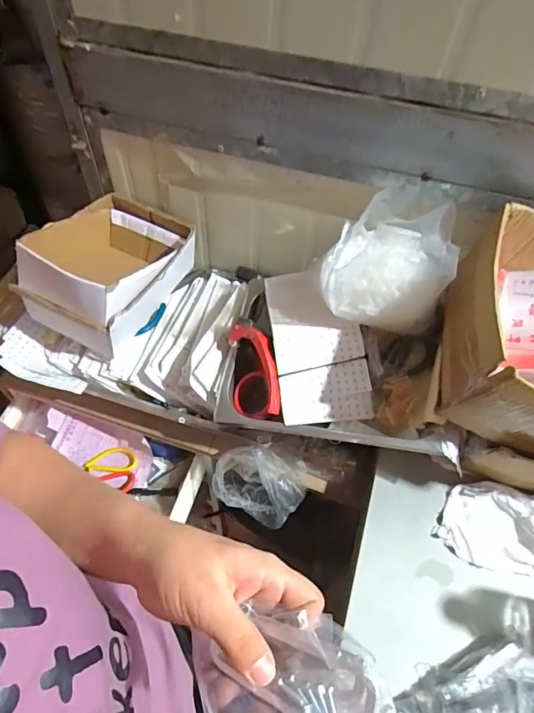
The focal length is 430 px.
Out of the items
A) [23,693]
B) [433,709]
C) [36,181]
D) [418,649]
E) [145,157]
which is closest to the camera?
[23,693]

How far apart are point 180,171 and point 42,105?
995 mm

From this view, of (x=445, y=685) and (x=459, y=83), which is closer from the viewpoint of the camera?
(x=445, y=685)

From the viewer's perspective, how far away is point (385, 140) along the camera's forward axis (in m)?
0.592

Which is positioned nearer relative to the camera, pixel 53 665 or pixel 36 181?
pixel 53 665

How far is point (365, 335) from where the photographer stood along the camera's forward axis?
63.6cm

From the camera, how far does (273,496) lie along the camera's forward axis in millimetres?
660

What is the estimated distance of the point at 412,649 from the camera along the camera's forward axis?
476 millimetres

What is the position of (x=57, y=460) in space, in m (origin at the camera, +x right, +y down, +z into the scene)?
(-0.170, 0.085, 0.333)

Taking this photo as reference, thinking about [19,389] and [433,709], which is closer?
[433,709]

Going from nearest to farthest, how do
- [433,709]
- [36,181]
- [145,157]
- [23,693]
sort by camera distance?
[23,693], [433,709], [145,157], [36,181]

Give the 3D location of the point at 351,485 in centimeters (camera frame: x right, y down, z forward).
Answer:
(13.2, 20.5, 66.7)

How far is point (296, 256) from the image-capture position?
77.6cm

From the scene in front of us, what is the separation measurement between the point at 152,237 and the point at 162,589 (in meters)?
0.661

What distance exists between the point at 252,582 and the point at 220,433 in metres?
0.429

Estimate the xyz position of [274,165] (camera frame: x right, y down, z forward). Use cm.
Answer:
(0.9, -27.6, 66.6)

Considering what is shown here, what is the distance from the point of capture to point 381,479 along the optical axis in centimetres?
60.7

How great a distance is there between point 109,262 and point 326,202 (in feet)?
1.280

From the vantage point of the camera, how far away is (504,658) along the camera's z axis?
1.496ft

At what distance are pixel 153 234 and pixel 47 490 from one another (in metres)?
0.568

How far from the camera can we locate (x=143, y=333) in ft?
2.377

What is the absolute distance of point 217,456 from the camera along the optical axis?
69.3 cm

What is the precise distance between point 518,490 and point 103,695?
0.576 meters
